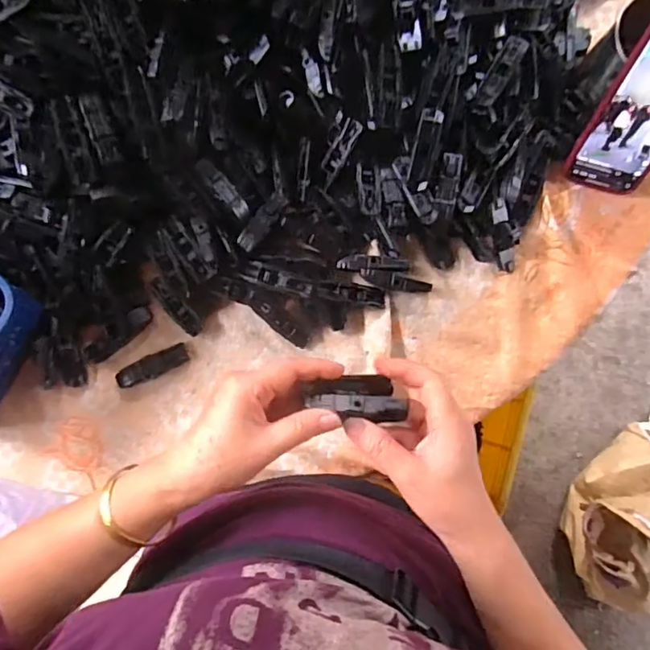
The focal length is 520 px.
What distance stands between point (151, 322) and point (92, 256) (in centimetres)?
8.4

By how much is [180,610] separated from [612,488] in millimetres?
1122

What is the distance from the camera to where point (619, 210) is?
54.0 centimetres

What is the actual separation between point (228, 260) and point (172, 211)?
0.238 feet

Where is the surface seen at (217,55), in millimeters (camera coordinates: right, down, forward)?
(-96, -241, 465)

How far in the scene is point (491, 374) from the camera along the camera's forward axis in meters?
0.529

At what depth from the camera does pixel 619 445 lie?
1.207 meters

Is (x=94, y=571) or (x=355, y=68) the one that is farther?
(x=355, y=68)

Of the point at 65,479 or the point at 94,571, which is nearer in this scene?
the point at 94,571

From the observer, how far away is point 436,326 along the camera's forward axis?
0.530 meters

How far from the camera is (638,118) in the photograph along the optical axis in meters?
0.476

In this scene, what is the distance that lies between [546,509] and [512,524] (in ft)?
0.289

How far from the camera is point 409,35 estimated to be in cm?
47.6

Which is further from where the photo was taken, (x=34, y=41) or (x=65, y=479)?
(x=65, y=479)

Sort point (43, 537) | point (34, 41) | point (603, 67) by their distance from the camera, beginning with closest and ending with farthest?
point (43, 537)
point (34, 41)
point (603, 67)

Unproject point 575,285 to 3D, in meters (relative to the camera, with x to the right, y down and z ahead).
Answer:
(0.257, -0.040, 0.531)

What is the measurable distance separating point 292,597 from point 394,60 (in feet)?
1.459

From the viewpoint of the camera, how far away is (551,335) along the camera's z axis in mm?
531

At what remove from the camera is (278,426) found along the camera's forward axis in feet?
1.121

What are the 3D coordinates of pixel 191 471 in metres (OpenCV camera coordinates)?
(-0.086, 0.094, 0.334)

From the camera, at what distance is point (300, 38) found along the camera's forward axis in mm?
462

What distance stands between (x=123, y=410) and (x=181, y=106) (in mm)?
294

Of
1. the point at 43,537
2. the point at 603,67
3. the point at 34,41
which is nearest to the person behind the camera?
the point at 43,537
